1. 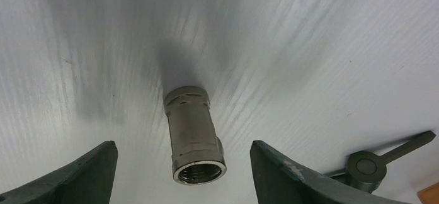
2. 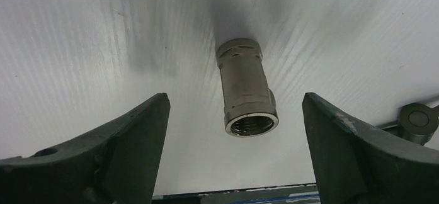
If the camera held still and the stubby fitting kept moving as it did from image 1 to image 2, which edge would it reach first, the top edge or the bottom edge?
the top edge
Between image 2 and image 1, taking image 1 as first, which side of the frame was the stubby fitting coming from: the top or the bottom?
the bottom
